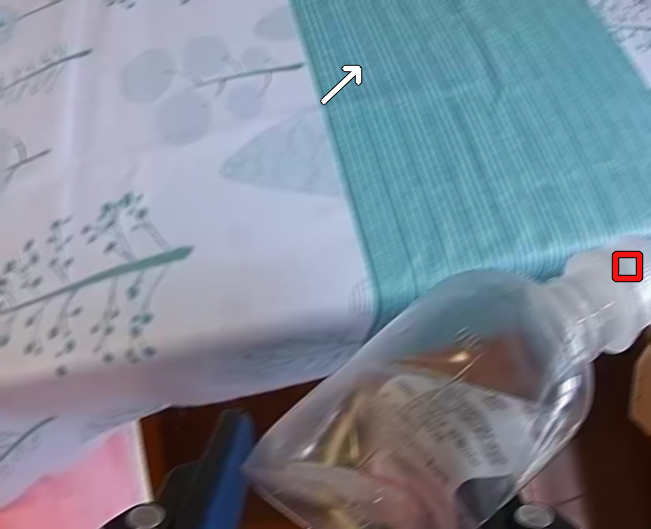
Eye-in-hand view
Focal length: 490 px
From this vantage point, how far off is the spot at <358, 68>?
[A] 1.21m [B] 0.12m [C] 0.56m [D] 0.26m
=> [D]
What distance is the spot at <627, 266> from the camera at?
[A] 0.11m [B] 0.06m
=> [A]
